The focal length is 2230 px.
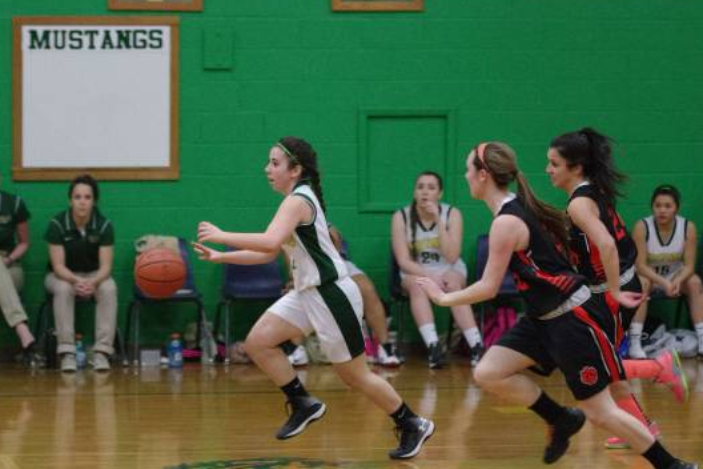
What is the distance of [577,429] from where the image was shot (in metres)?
9.44

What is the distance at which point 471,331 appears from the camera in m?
15.8

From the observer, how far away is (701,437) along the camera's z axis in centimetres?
1103

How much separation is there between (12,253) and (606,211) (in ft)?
23.7

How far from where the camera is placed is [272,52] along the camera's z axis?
55.3ft

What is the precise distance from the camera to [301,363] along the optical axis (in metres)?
16.0

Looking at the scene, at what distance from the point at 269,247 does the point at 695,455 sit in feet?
7.71

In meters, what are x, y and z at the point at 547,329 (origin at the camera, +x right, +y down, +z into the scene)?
(0.78, 0.38, 8.87)

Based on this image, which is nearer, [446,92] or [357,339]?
[357,339]

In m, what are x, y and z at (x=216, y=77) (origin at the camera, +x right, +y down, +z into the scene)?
(-1.02, -1.18, 16.77)

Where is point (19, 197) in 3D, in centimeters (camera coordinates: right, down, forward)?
(-240, -26, 1615)

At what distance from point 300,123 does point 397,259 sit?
1438 mm

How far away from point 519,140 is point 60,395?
4.99m

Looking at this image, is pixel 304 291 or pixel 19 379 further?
pixel 19 379

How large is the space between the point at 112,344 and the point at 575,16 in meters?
4.46

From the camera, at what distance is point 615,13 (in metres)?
17.2

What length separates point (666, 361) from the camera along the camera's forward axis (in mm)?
10631

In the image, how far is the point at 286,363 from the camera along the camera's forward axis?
1023 cm

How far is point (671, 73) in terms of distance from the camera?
57.1 ft

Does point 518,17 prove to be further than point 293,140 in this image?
Yes

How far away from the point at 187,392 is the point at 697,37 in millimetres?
5701
